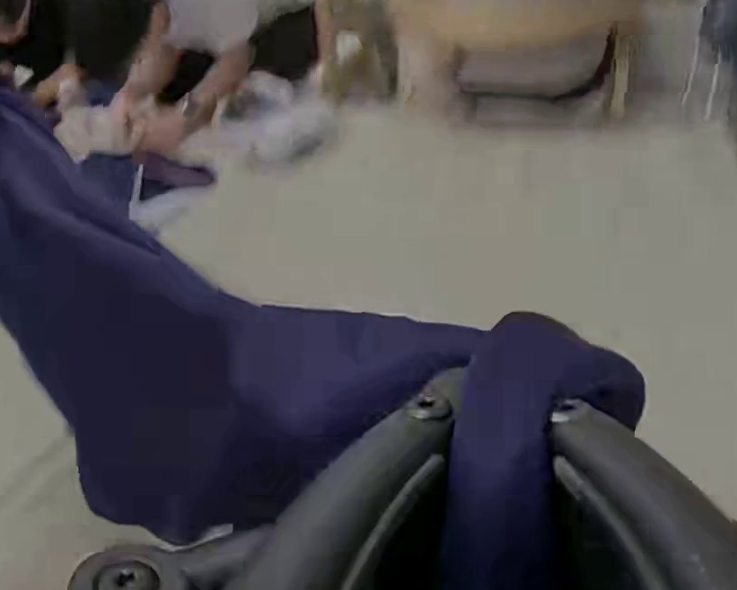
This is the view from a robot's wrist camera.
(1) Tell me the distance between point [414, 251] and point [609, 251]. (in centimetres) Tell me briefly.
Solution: My estimate is 27.2 centimetres.
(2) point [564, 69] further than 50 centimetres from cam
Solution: yep
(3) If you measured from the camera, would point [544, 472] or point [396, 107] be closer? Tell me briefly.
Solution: The nearer one is point [544, 472].
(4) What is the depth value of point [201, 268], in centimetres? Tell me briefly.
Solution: 75.8 centimetres or so.
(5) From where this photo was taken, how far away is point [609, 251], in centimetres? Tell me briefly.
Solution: Estimated at 64.5 centimetres.
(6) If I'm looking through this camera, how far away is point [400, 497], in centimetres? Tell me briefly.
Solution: The depth is 8.0 centimetres.
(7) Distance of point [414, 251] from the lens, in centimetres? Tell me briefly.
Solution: I'd say 71.6 centimetres.
